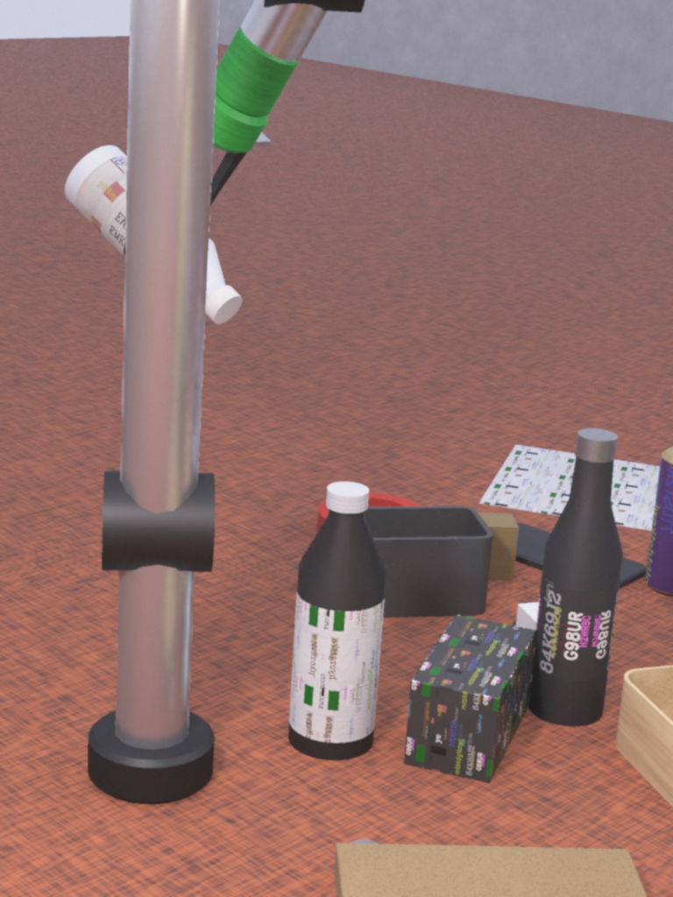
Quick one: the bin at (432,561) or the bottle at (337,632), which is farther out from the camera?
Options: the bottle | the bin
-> the bin
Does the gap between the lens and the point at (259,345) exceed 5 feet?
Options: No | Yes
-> Yes
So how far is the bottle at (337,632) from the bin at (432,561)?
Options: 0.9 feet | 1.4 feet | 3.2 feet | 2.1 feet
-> 0.9 feet
